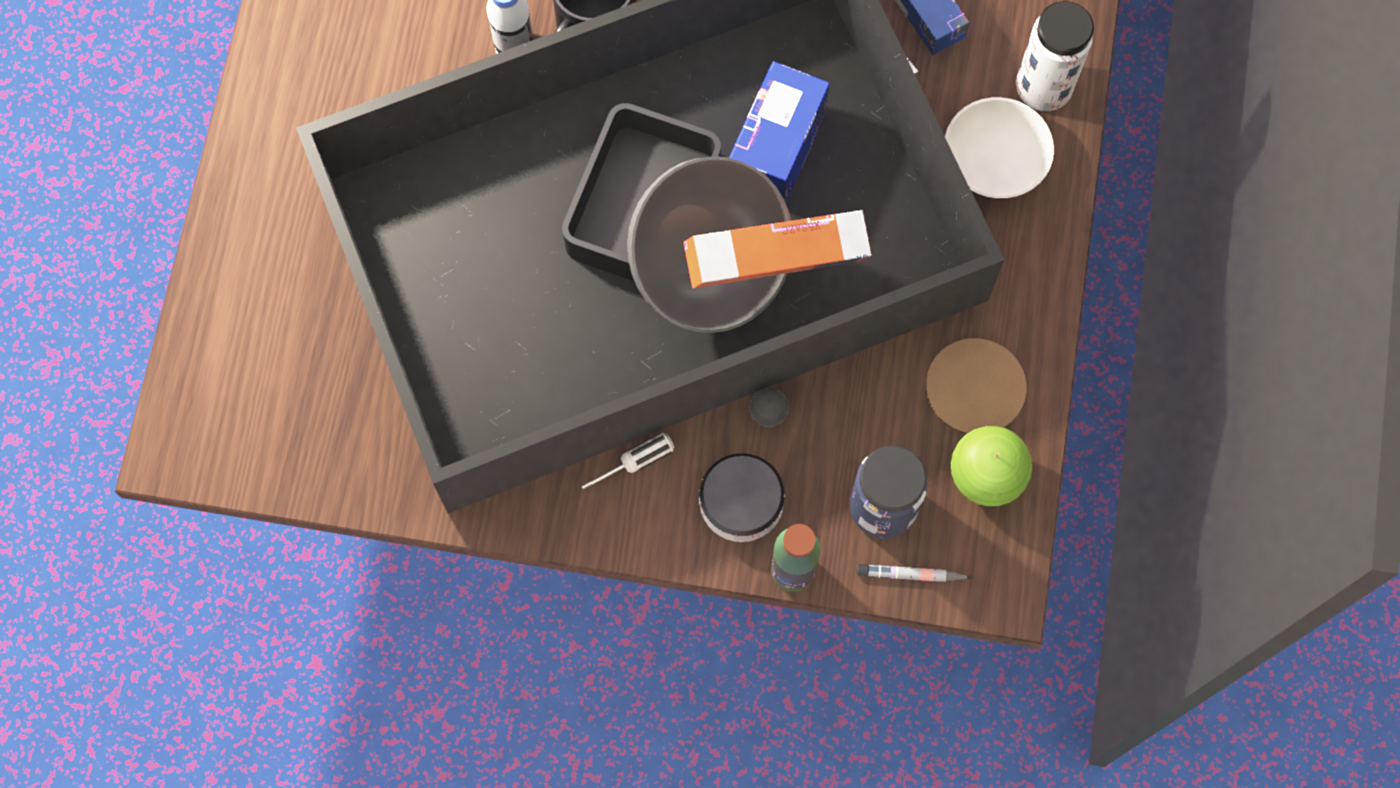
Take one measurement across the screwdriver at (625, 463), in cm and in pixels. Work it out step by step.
True span ≈ 10.1 cm
Opposite edges: (582, 487), (670, 440)
Span in pixels = √((670 - 582)² + (487 - 440)²) = 100 px
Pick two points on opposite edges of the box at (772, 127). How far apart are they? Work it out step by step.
True span ≈ 7.1 cm
Opposite edges: (748, 117), (811, 145)
Span in pixels = √((811 - 748)² + (145 - 117)²) = 69 px
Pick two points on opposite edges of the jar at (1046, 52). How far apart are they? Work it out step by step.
True span ≈ 5.9 cm
Opposite edges: (1027, 46), (1082, 65)
Span in pixels = √((1082 - 1027)² + (65 - 46)²) = 58 px
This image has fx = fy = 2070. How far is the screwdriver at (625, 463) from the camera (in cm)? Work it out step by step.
Depth = focal length × true span / span in pixels = 2070 × 10.1 / 100 = 209.1 cm
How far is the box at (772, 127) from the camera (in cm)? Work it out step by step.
Depth = focal length × true span / span in pixels = 2070 × 7.1 / 69 = 213.0 cm
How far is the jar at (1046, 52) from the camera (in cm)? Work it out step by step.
Depth = focal length × true span / span in pixels = 2070 × 5.9 / 58 = 210.6 cm
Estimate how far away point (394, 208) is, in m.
2.185
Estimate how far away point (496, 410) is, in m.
2.120
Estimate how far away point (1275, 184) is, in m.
2.100
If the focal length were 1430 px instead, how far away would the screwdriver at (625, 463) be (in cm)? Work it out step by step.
Depth = focal length × true span / span in pixels = 1430 × 10.1 / 100 = 144.4 cm
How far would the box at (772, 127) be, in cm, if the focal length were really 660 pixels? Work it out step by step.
Depth = focal length × true span / span in pixels = 660 × 7.1 / 69 = 67.9 cm
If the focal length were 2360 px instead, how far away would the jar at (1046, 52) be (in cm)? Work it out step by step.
Depth = focal length × true span / span in pixels = 2360 × 5.9 / 58 = 240.1 cm
